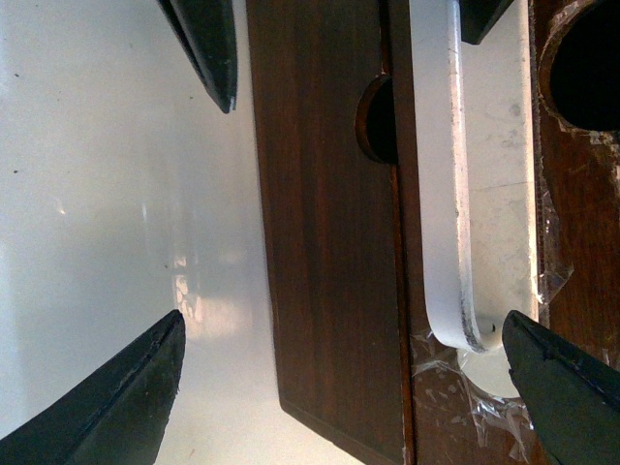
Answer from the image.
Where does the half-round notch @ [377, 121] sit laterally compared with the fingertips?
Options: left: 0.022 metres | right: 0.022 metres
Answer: right: 0.022 metres
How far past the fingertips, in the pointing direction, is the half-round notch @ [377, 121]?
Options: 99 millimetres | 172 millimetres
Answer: 99 millimetres
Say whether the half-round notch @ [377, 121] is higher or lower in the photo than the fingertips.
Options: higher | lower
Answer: higher
